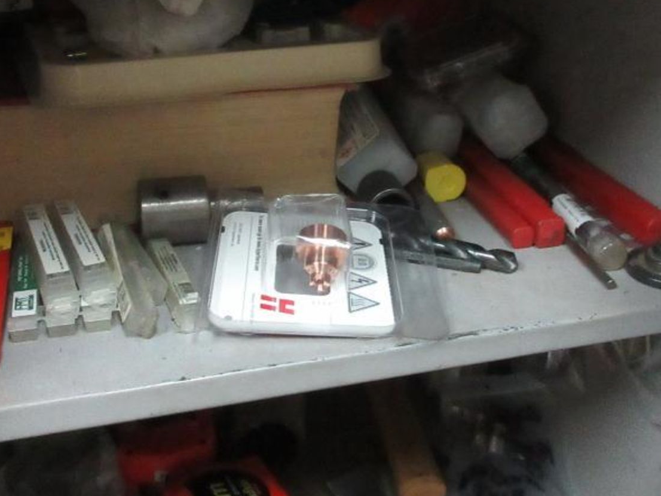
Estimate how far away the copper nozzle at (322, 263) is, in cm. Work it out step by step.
Opposite edges: (322, 223), (322, 295)
Actual size ≈ 4.4 cm
Size in pixels = 295 - 223 = 72 px
Focal length ≈ 850 px
Distance = focal length · actual size / size in pixels = 850 · 4.4 / 72 = 51.9 cm
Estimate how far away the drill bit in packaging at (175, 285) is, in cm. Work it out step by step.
Opposite edges: (161, 239), (194, 332)
Actual size ≈ 5.6 cm
Size in pixels = √((194 - 161)² + (332 - 239)²) = 99 px
Distance = focal length · actual size / size in pixels = 850 · 5.6 / 99 = 48.1 cm
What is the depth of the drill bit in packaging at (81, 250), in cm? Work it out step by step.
Opposite edges: (76, 205), (107, 313)
Actual size ≈ 6.4 cm
Size in pixels = √((107 - 76)² + (313 - 205)²) = 112 px
Distance = focal length · actual size / size in pixels = 850 · 6.4 / 112 = 48.6 cm
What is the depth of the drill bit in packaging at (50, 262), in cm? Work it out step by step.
Opposite edges: (36, 203), (67, 333)
Actual size ≈ 7.5 cm
Size in pixels = √((67 - 36)² + (333 - 203)²) = 134 px
Distance = focal length · actual size / size in pixels = 850 · 7.5 / 134 = 47.6 cm
